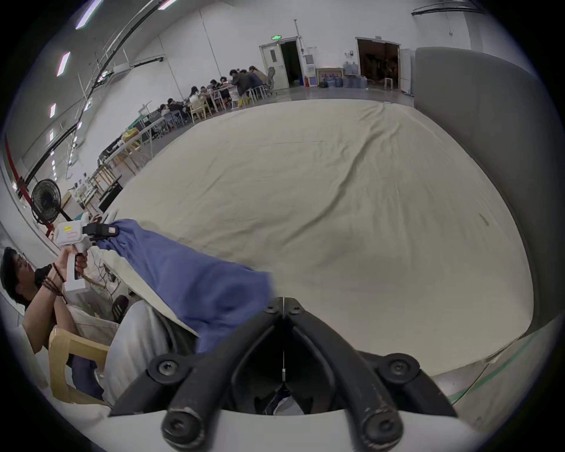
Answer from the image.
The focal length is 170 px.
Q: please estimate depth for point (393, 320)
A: about 0.182 metres
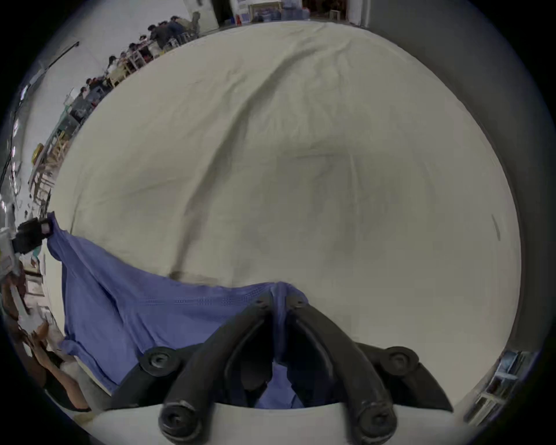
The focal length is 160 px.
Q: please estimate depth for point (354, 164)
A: about 0.441 metres
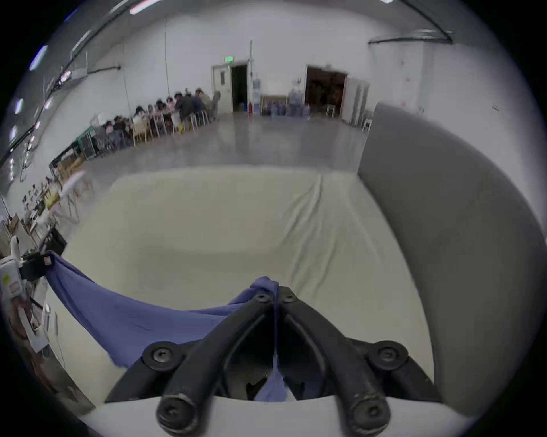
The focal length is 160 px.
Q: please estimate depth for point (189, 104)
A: about 3.375 metres
